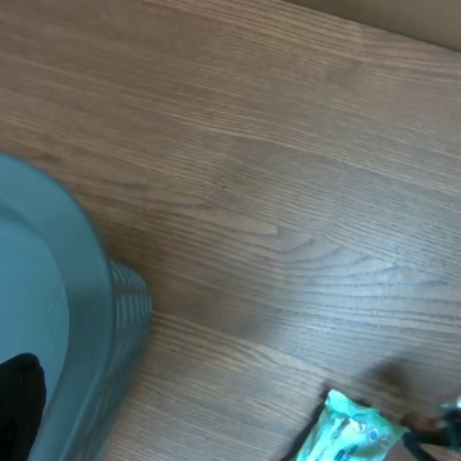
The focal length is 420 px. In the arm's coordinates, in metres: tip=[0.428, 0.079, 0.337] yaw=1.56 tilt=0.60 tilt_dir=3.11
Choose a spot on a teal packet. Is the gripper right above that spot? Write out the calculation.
Teal packet: pixel (352, 436)
Spot straight below the gripper: (250, 312)
Gap right in the picture ≈ 0.097 m
Gap up in the picture ≈ -0.111 m
Picture right, in the arm's axes = (cos(yaw), sin(yaw)) = (cos(1.56), sin(1.56)) = (0.011, 1.000)
Picture up, in the arm's axes = (-sin(yaw), cos(yaw)) = (-1.000, 0.011)
Move = gap right * picture right + gap up * picture up = 0.097 * (0.011, 1.000) + (-0.111) * (-1.000, 0.011) = (0.112, 0.096) m
New position = tip + move = (0.428, 0.079) + (0.112, 0.096) = (0.540, 0.175) m
Distance to move = sqrt(0.112^2 + 0.096^2) = 0.148 m
Lined up (within 0.02 m)? 0.148 >= 0.02, so no
